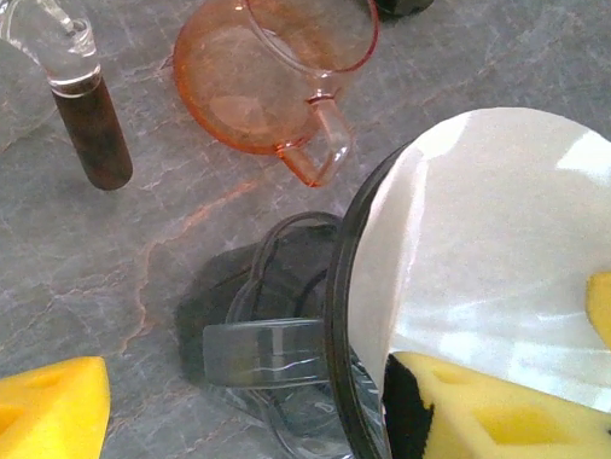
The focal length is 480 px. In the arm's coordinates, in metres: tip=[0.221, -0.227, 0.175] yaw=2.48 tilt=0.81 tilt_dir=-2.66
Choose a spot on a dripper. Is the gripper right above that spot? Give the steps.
Dripper: pixel (342, 298)
Where the gripper would land: (122, 353)
Error right in the image ≈ 0.020 m
Error up in the image ≈ 0.015 m
Image right, in the arm's axes = (cos(yaw), sin(yaw)) = (cos(2.48), sin(2.48)) = (-0.789, 0.614)
Image up, in the arm's axes = (-sin(yaw), cos(yaw)) = (-0.614, -0.789)
Move = error right × image right + error up × image up = 0.020 × (-0.789, 0.614) + 0.015 × (-0.614, -0.789) = (-0.025, 0.000) m
New position = tip + move = (0.221, -0.227) + (-0.025, 0.000) = (0.196, -0.227) m
Distance to move = √((-0.025)² + 0.000²) = 0.025 m
Lined up (within 0.02 m)? 0.025 ≥ 0.02, so no
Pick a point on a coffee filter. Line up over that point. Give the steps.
Coffee filter: pixel (487, 250)
Where the gripper would land: (122, 353)
Error right in the image ≈ 0.079 m
Error up in the image ≈ 0.031 m
Image right, in the arm's axes = (cos(yaw), sin(yaw)) = (cos(2.48), sin(2.48)) = (-0.789, 0.614)
Image up, in the arm's axes = (-sin(yaw), cos(yaw)) = (-0.614, -0.789)
Move = error right × image right + error up × image up = 0.079 × (-0.789, 0.614) + 0.031 × (-0.614, -0.789) = (-0.081, 0.024) m
New position = tip + move = (0.221, -0.227) + (-0.081, 0.024) = (0.140, -0.203) m
Distance to move = √((-0.081)² + 0.024²) = 0.084 m
Lined up to begin with (within 0.02 m)? 0.084 ≥ 0.02, so no
